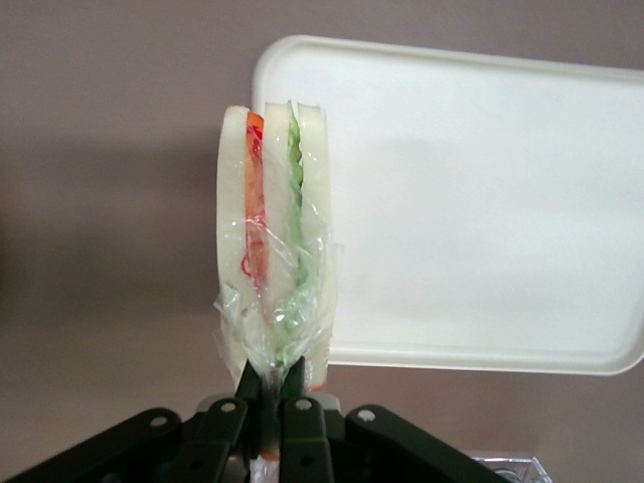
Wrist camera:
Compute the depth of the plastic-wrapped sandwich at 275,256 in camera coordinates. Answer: 16.8 centimetres
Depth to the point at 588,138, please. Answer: 31.5 centimetres
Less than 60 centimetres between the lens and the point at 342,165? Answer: Yes
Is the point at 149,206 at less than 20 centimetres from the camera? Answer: No
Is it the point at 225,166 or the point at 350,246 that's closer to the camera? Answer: The point at 225,166
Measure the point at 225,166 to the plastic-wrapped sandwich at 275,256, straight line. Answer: 4.7 centimetres
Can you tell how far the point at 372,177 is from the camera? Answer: 31.8 centimetres
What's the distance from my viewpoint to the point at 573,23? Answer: 28.8 centimetres
